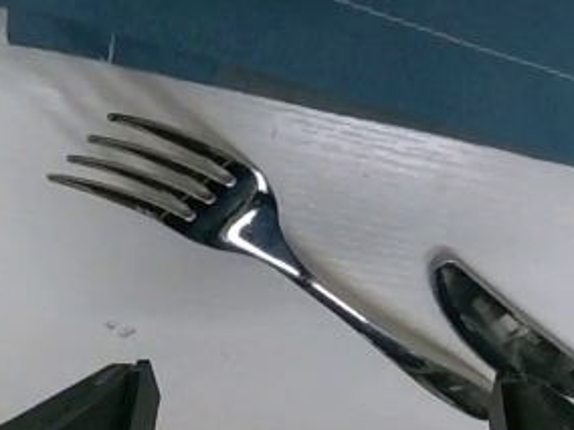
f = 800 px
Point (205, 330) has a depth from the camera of 9 inches.
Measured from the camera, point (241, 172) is 8 inches away.
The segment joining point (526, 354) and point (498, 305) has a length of 1 inch.
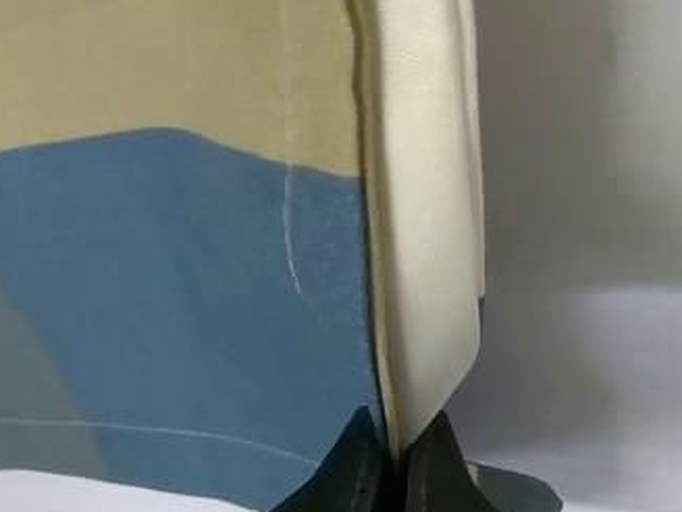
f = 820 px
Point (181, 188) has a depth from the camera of 7 inches.
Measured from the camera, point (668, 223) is 5 inches away.
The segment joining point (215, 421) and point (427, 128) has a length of 5 inches.
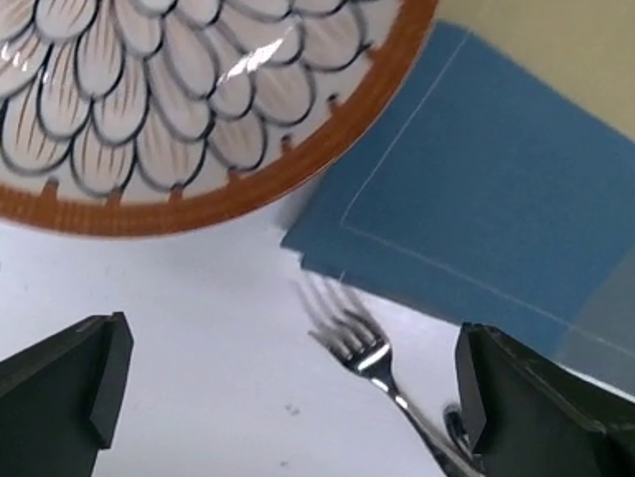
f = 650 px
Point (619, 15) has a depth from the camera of 10 inches.
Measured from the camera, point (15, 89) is 9 inches away.
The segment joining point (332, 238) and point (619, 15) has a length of 6 inches.
